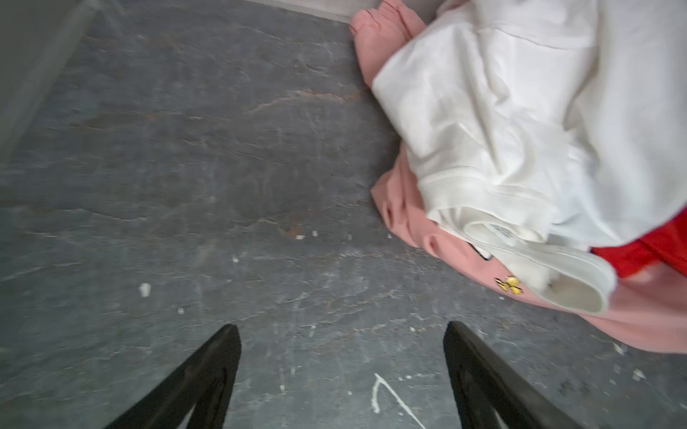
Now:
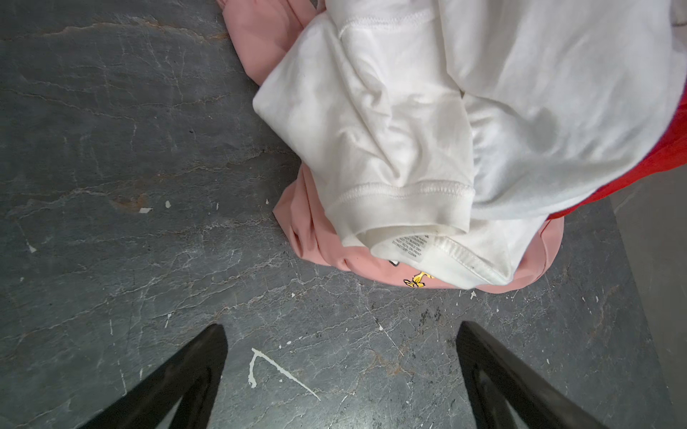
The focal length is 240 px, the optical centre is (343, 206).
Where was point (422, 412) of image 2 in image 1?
out of view
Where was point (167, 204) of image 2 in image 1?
[315, 233]
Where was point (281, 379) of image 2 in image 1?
[401, 412]
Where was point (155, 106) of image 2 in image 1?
[309, 156]
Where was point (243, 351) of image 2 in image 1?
[368, 374]
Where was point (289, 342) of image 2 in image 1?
[408, 376]
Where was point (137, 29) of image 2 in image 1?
[300, 99]
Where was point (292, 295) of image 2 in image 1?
[412, 329]
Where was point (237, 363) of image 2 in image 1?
[362, 384]
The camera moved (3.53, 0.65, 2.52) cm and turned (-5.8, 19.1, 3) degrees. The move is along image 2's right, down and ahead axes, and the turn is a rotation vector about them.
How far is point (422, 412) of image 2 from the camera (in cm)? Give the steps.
In image 1: out of view, so can't triangulate
Estimated depth ≈ 23.5 cm
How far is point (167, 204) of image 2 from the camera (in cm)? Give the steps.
In image 1: (315, 233)
Lens distortion: small
Without the rotation = (315, 233) rotated by (5.8, -19.1, -3) degrees = (229, 214)
Shift in x = 229 − 167 = 62 px
Pixels from centre = 229 − 343 = -114 px
Depth = (focal length × move right − pixels from centre × move ahead) ÷ shift = (240 × 3.53 − (-114) × 2.52) ÷ 62 = (847.2 − (-287.28)) ÷ 62 = 1134.48 ÷ 62 = 18.3 cm
